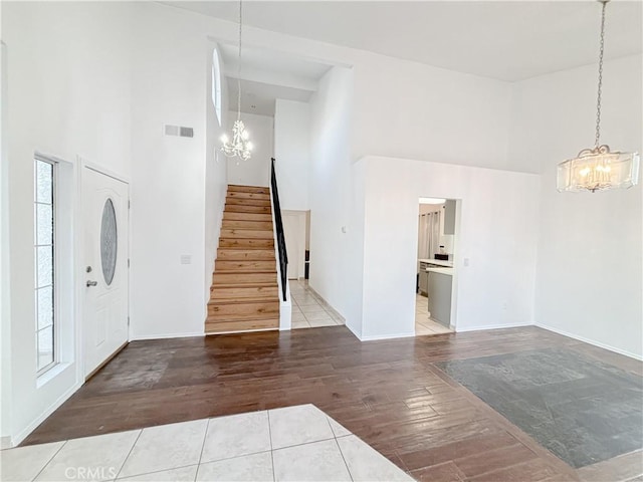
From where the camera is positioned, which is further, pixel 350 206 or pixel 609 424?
pixel 350 206

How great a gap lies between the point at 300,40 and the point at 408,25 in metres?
1.60

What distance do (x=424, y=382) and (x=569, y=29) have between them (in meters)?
4.94

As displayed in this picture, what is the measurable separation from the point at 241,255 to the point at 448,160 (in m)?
4.19

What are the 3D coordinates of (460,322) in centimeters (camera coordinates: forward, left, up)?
(473, -230, -135)

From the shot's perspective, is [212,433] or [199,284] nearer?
[212,433]

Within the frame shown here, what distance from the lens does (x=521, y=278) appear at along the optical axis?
5066 millimetres

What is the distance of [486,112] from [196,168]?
17.3 ft

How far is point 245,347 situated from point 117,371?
1.42 metres

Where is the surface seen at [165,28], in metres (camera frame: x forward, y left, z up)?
(3.94, 2.15, 2.92)

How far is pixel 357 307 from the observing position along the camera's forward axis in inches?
175

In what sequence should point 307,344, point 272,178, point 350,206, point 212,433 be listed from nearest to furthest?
point 212,433 → point 307,344 → point 350,206 → point 272,178

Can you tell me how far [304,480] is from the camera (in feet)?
5.88

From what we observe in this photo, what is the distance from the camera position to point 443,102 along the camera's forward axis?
515 centimetres

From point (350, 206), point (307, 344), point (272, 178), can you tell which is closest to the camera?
point (307, 344)

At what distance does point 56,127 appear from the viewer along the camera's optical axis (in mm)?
2455

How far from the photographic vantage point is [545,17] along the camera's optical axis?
144 inches

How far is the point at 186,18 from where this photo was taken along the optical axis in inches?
158

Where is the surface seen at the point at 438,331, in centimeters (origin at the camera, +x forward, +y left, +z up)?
(470, -192, -149)

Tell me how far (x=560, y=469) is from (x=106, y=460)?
309 centimetres

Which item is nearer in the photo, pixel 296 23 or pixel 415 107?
pixel 296 23

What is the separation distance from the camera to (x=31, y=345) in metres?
2.21

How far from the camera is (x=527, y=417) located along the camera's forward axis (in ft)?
8.34
